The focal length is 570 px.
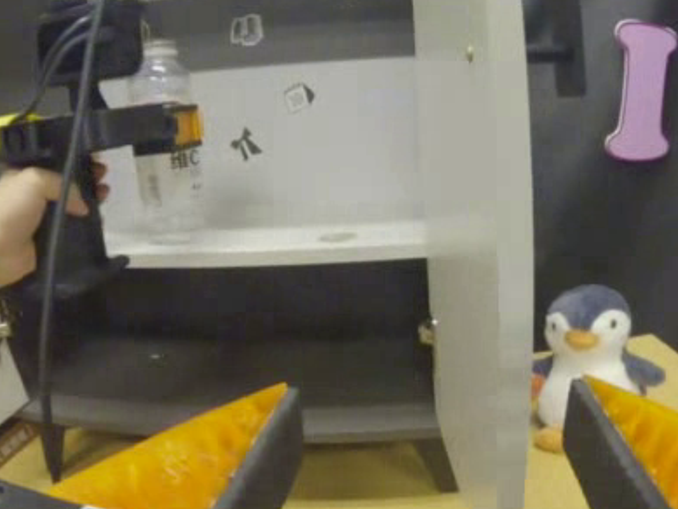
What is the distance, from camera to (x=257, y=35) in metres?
0.681

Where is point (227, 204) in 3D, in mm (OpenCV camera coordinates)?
(-155, -74, 759)

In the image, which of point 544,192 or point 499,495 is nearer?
point 499,495

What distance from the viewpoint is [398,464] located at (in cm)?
64.3

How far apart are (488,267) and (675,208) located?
940mm

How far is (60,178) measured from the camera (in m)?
0.328

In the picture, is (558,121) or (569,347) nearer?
(569,347)

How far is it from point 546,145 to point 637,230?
273 mm

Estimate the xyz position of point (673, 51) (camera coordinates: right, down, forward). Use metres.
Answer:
(0.623, -0.416, 0.843)

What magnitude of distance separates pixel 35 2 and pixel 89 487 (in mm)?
701

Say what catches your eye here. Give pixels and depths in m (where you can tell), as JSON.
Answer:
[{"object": "plush penguin", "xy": [588, 342], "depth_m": 0.633}, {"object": "bottle", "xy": [162, 89]}]

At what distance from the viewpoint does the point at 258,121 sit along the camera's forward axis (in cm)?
71.8

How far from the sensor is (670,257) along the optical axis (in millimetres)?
988

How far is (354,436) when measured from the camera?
54.0 cm

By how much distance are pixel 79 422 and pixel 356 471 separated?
1.071 ft

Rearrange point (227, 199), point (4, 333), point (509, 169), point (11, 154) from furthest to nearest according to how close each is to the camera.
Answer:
1. point (227, 199)
2. point (4, 333)
3. point (11, 154)
4. point (509, 169)

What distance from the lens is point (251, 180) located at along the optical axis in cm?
74.5

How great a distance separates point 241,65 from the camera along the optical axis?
2.283 feet
